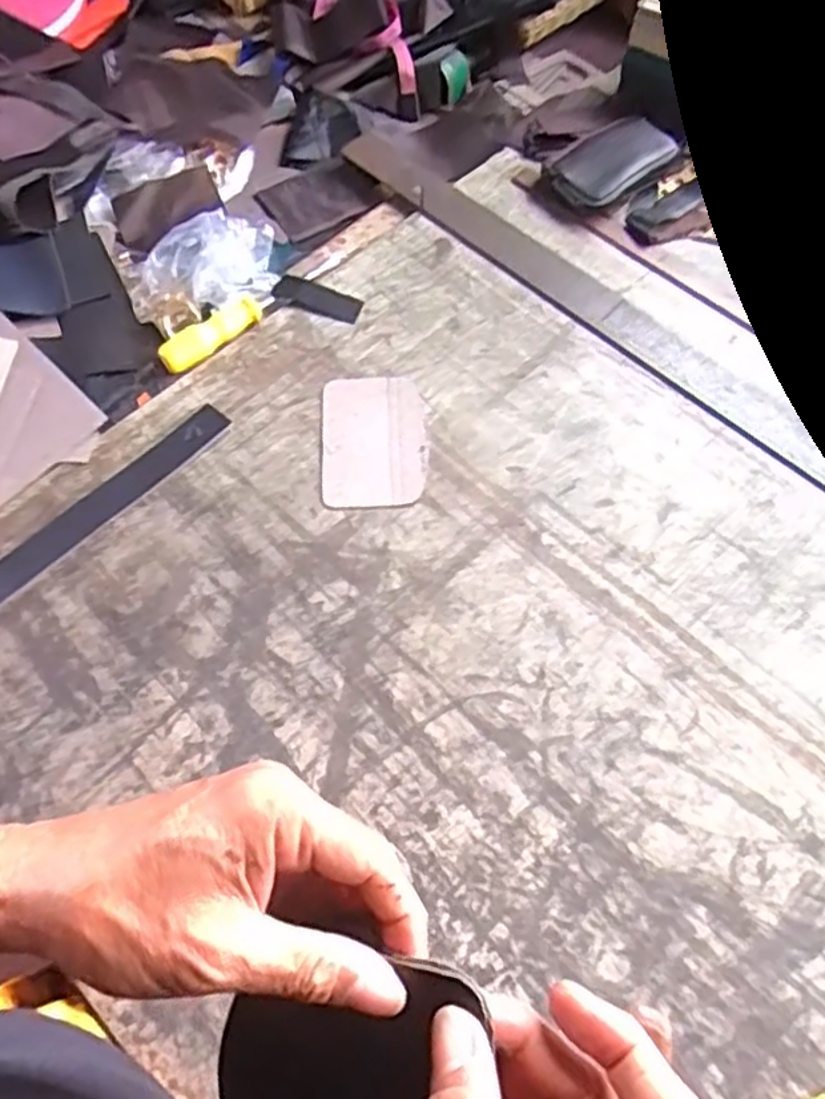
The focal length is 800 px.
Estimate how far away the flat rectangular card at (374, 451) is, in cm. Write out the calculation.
Edge pixels: (374, 376), (374, 509)
Real size ≈ 10.7 cm
Size in pixels = 509 - 376 = 133 px
Depth = focal length · real size / size in pixels = 800 · 10.7 / 133 = 64.4 cm
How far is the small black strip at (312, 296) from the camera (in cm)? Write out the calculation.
Edge pixels: (273, 286), (361, 312)
Real size ≈ 8.2 cm
Size in pixels = √((361 - 273)² + (312 - 286)²) = 92 px
Depth = focal length · real size / size in pixels = 800 · 8.2 / 92 = 71.3 cm
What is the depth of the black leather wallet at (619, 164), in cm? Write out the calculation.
Edge pixels: (558, 199), (665, 132)
Real size ≈ 12.4 cm
Size in pixels = √((665 - 558)² + (199 - 132)²) = 126 px
Depth = focal length · real size / size in pixels = 800 · 12.4 / 126 = 78.7 cm
